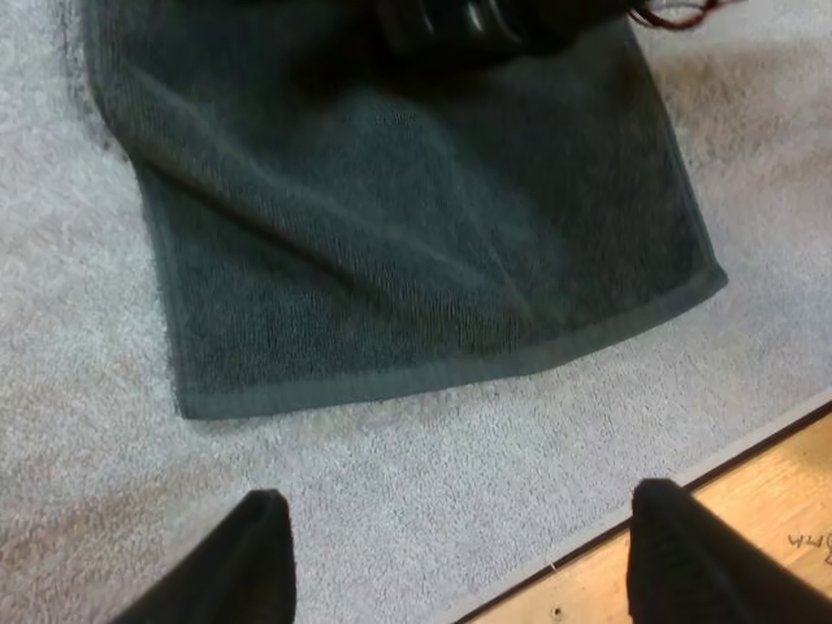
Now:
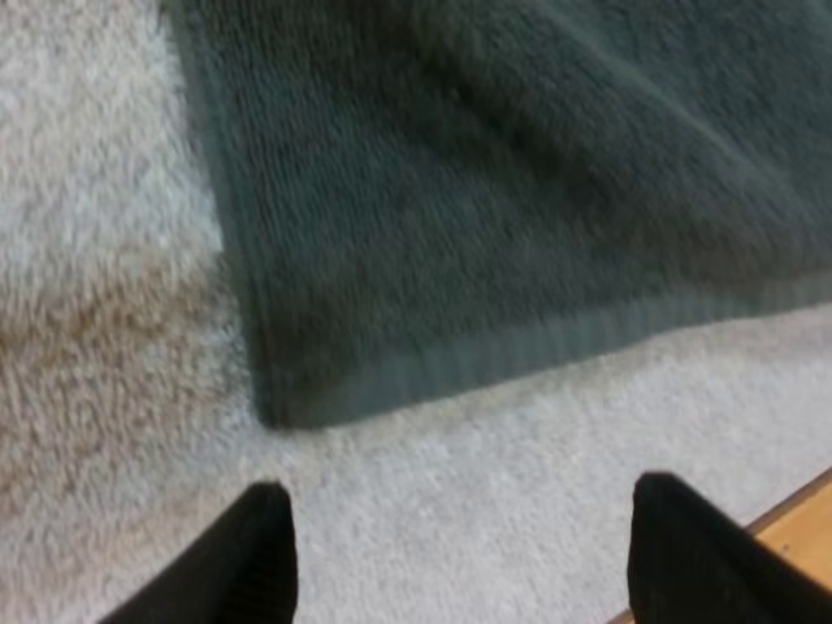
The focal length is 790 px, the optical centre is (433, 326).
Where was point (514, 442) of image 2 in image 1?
[351, 445]
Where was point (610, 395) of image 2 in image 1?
[421, 422]
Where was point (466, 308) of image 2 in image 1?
[308, 359]
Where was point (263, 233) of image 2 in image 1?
[185, 313]
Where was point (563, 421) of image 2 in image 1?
[387, 436]
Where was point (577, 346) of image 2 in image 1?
[391, 388]
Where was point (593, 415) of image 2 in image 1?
[409, 434]
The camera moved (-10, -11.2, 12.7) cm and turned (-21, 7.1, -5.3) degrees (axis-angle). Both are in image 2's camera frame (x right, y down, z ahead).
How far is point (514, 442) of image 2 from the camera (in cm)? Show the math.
Match in image 1: (351, 445)
Lens distortion: small
Without the rotation = (351, 445) rotated by (21, -7.1, 5.3) degrees = (250, 138)
Parallax in y = 138 − 442 = -304 px
Pixels from centre = 138 − 326 = -188 px
Depth = (focal length × move down − pixels from centre × move ahead) / parallax = (790 × (-11.2) − (-188) × 12.7) / (-304) = (-8848 − (-2387.6)) / (-304) = -6460.4 / (-304) = 21.3 cm
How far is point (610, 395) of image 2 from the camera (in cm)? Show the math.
Match in image 1: (421, 422)
Lens distortion: small
Without the rotation = (421, 422) rotated by (21, -7.1, 5.3) degrees = (325, 121)
Parallax in x = 325 − 610 = -285 px
Pixels from centre = 325 − 433 = -108 px
Depth = (focal length × move right − pixels from centre × move ahead) / parallax = (790 × (-10) − (-108) × 12.7) / (-285) = (-7900 − (-1371.6)) / (-285) = -6528.4 / (-285) = 22.9 cm
